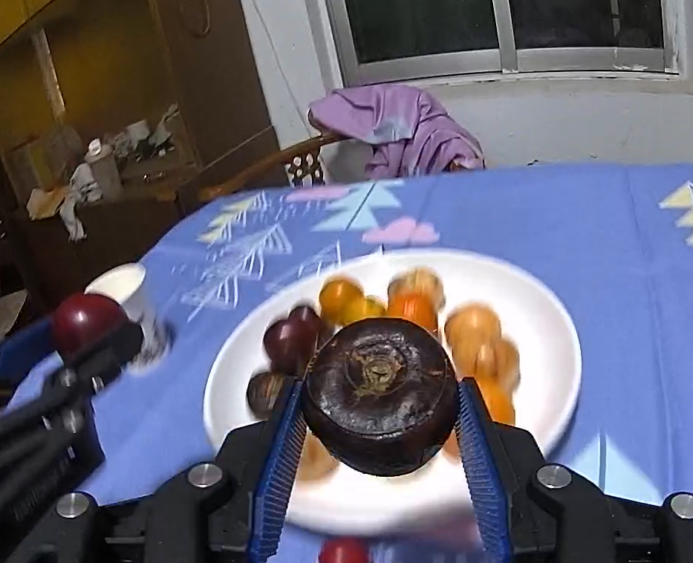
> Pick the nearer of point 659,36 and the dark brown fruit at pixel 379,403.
Closer: the dark brown fruit at pixel 379,403
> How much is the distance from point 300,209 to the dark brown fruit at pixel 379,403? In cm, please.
roughly 53.6 cm
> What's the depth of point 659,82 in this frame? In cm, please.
About 103.1 cm from the camera.
